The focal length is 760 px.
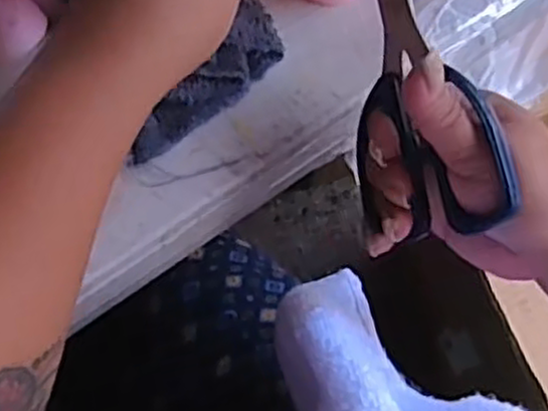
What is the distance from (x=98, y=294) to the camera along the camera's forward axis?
375 millimetres

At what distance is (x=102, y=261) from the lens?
1.220ft

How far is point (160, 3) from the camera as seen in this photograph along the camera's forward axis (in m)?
0.266

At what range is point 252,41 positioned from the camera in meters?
0.399

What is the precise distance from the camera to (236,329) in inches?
19.66

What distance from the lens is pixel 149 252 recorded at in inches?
15.00

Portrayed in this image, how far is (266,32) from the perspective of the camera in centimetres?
40.5

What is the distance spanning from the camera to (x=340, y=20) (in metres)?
0.417

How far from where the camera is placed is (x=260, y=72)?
402mm
